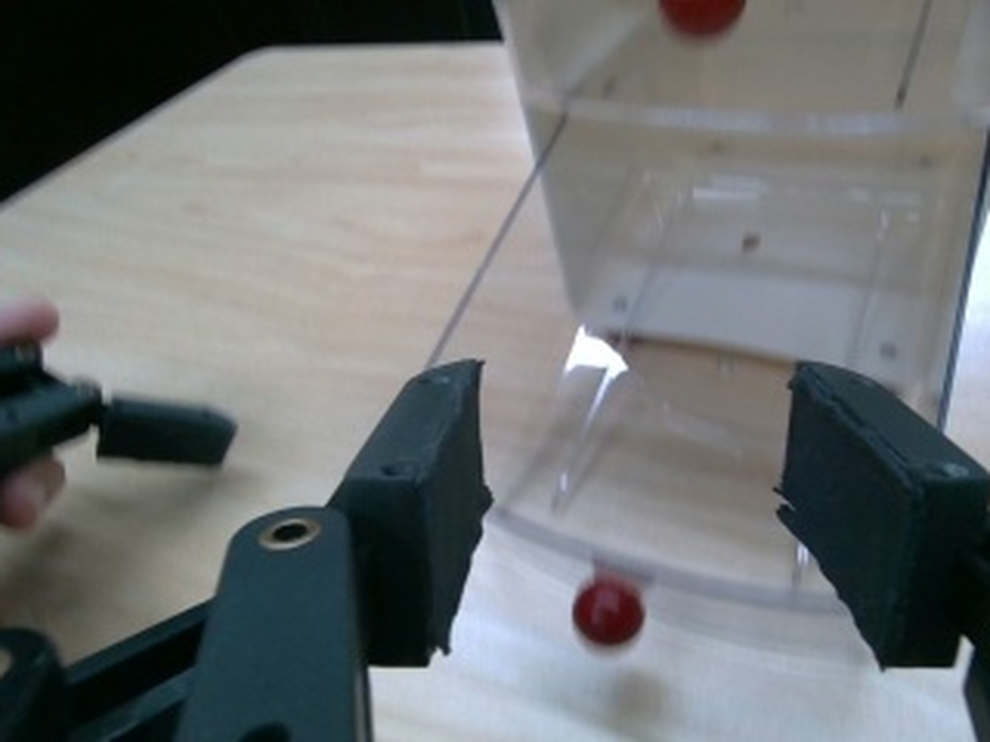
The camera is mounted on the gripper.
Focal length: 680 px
What's the range from the camera to the small red ball near (607, 607)? [centimetres] Roughly is fine.
15

Can the hand, opened 4 cm, get around the small red ball near (607, 607)?
Yes

